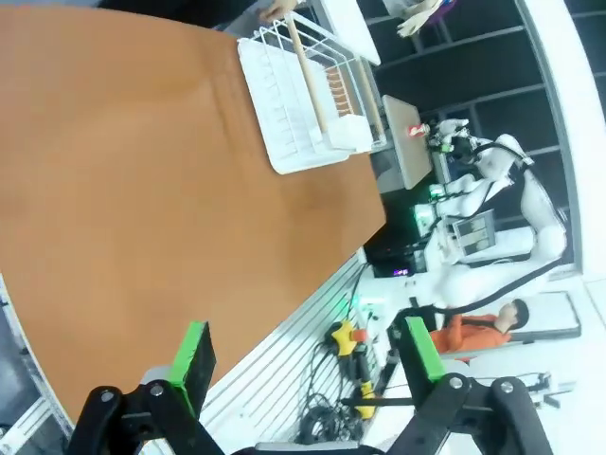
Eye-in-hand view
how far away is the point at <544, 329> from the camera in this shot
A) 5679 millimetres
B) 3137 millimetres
B
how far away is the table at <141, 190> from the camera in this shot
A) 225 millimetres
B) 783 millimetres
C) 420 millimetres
C
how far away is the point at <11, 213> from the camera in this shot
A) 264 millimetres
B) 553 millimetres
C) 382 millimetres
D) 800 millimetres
A
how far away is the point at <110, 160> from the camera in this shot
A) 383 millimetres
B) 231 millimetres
A
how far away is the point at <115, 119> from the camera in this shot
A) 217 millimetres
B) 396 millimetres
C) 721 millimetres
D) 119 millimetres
B
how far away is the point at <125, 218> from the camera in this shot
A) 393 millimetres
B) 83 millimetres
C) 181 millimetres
A
